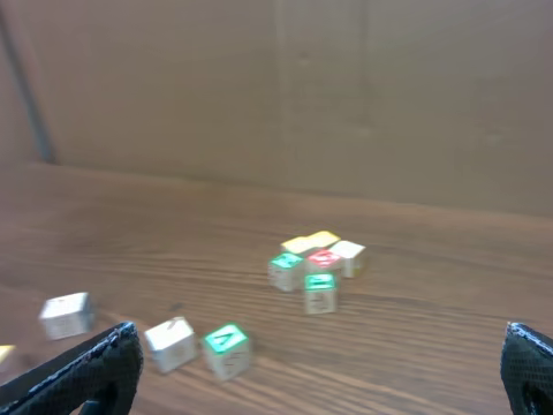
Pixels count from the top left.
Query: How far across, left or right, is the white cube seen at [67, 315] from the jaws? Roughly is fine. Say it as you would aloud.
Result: two hundred forty-five millimetres to the left
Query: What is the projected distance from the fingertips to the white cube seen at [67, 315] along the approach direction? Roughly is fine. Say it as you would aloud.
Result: two hundred eight millimetres
